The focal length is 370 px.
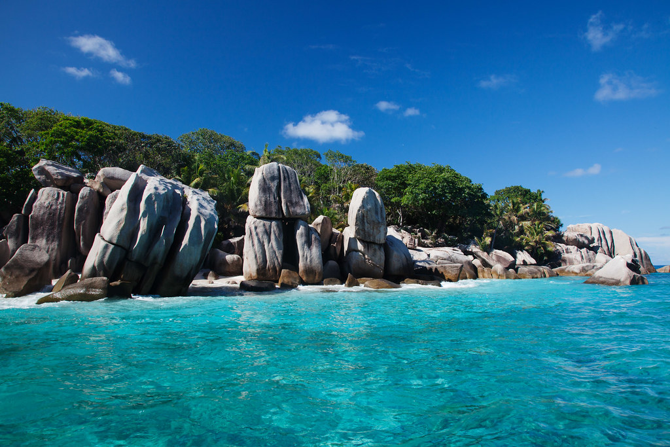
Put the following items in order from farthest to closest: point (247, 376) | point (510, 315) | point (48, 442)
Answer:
point (510, 315) > point (247, 376) > point (48, 442)

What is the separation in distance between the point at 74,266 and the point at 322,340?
41.5 feet

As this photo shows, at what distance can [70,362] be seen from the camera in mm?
5570

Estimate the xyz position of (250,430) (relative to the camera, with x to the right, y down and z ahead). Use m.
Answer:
(-0.83, 2.03, 3.63)

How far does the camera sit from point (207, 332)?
7.69 m

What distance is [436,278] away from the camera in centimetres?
2017

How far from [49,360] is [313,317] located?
18.0 feet

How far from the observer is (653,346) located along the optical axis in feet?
21.4

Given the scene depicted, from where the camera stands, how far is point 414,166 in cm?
3734

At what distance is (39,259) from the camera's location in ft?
42.0

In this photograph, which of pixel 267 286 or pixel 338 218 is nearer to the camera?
pixel 267 286

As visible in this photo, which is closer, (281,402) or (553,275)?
(281,402)

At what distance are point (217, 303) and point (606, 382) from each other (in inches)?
403

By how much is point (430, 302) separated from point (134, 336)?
8997 millimetres

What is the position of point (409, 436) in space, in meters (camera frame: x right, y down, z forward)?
(0.71, 2.03, 3.53)

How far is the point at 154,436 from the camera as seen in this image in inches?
136

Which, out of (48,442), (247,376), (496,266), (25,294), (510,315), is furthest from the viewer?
(496,266)

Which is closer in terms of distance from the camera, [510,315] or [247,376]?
[247,376]

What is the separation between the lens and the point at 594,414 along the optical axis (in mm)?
3920

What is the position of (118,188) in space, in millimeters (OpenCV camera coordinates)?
(-9545, -1526, 16281)

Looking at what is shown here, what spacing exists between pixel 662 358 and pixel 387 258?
1487 cm

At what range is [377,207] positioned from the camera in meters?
19.9

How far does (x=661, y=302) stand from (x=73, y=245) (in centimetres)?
2182
